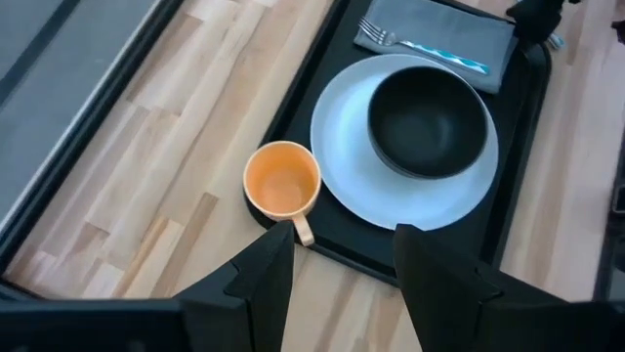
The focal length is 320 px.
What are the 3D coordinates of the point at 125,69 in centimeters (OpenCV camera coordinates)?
(-28.2, -16.2, 46.5)

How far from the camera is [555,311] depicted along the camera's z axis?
0.142ft

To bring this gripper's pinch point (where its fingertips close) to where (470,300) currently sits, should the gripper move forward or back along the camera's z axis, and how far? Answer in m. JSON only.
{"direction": "back", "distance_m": 0.047}

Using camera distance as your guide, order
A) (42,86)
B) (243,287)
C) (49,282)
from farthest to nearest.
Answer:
1. (42,86)
2. (49,282)
3. (243,287)

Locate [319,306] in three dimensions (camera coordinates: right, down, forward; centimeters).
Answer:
(0.6, 16.4, 40.5)

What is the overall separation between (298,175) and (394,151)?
0.149 meters

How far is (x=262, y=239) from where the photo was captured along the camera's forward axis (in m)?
0.090

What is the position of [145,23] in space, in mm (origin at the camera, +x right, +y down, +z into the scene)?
(-262, -240, 484)

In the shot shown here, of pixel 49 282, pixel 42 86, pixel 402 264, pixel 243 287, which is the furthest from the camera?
pixel 42 86

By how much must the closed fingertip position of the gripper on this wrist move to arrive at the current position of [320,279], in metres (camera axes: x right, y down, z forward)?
(-0.003, 0.112, 0.304)

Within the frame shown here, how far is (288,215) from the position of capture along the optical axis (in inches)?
13.66

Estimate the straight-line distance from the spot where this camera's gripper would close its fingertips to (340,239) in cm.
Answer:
32.5

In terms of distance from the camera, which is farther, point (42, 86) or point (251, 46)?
point (42, 86)

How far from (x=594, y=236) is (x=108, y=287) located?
26.04 inches

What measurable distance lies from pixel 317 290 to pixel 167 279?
19.6 cm

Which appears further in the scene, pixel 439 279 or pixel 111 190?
pixel 111 190

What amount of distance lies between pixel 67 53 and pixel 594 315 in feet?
6.288

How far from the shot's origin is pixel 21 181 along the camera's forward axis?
4.186ft

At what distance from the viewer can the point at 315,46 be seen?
1.567ft

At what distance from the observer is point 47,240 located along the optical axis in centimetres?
41.4

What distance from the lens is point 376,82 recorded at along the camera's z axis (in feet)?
1.582

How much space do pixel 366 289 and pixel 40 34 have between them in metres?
1.892

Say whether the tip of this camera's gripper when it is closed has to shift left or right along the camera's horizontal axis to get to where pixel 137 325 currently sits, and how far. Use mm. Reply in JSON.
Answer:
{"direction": "left", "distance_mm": 30}

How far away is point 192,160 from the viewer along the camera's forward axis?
44.7 centimetres

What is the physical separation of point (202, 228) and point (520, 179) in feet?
1.454

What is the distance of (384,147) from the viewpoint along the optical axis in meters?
0.460

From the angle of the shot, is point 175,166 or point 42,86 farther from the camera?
point 42,86
